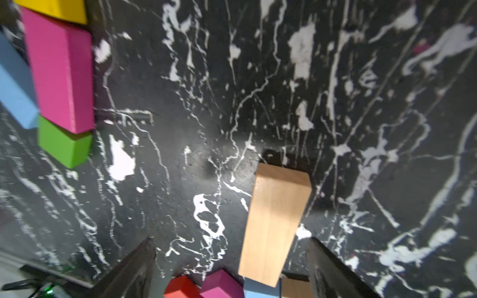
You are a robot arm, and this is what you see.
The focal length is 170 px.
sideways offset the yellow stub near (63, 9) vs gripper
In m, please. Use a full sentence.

The left/right displacement of the yellow stub near (63, 9) relative to the tool tip is 0.086 metres to the left.

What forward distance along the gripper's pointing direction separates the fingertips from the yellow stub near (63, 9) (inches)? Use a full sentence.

Along the gripper's pointing direction, the yellow stub near (63, 9) lies ahead of the fingertips by 1.7 inches.

